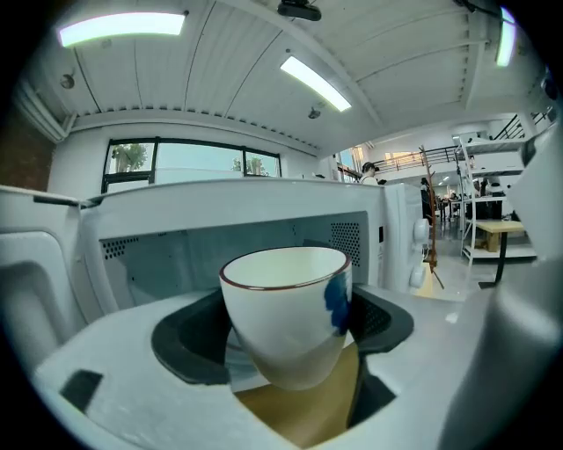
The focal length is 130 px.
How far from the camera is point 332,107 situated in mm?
1845

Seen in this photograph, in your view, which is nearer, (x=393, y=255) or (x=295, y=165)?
(x=393, y=255)

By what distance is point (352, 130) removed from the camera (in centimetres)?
250.2

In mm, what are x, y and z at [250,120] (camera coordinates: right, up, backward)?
(-628, 1998, -2130)

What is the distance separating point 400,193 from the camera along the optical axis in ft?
0.506

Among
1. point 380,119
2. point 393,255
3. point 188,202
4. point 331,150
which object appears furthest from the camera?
point 331,150

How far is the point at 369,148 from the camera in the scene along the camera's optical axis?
6.257 metres

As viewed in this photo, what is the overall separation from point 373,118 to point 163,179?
3914 millimetres

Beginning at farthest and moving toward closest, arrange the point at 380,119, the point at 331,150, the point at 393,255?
the point at 331,150 → the point at 380,119 → the point at 393,255

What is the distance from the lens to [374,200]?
165mm

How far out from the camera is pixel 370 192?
0.530 feet

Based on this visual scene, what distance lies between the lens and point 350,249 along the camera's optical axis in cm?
19.5

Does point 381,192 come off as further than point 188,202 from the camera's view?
Yes

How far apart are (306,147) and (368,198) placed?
3.693 metres

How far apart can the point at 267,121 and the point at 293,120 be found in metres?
0.508

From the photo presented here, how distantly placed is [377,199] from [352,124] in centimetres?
329.9

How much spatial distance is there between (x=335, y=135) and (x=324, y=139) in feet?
0.995

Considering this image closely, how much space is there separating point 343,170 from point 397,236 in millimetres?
5676

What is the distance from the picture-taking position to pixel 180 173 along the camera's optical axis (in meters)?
1.906

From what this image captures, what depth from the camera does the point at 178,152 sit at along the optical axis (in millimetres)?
1843

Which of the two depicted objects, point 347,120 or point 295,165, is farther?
point 295,165

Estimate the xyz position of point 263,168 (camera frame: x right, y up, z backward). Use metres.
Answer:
(-0.444, 1.283, -2.863)

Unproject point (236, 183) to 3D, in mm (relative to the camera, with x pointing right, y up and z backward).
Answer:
(-36, 32, -96)
